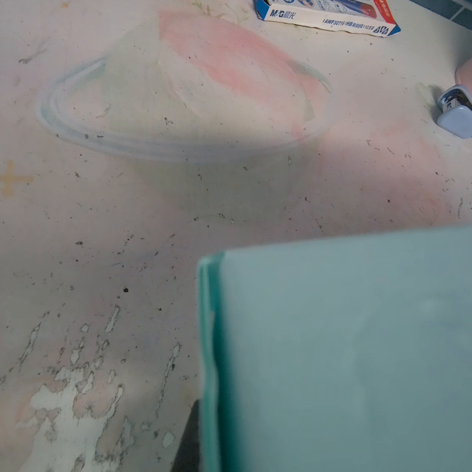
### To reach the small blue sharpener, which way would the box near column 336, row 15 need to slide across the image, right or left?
right

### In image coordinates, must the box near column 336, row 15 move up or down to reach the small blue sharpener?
down

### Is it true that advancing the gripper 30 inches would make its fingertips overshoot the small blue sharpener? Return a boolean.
True

